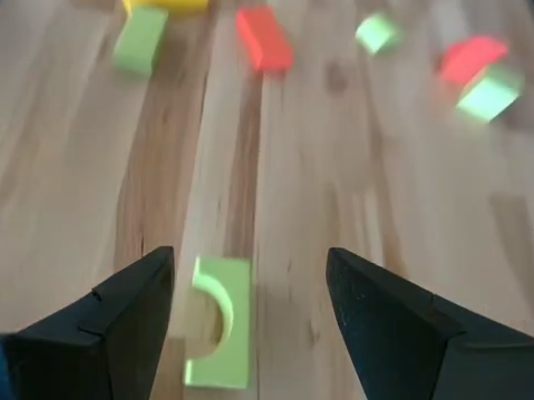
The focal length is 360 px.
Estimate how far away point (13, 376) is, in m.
0.035
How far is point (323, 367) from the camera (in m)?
0.198
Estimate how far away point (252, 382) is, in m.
0.188
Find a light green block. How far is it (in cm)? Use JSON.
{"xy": [493, 91], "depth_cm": 29.5}
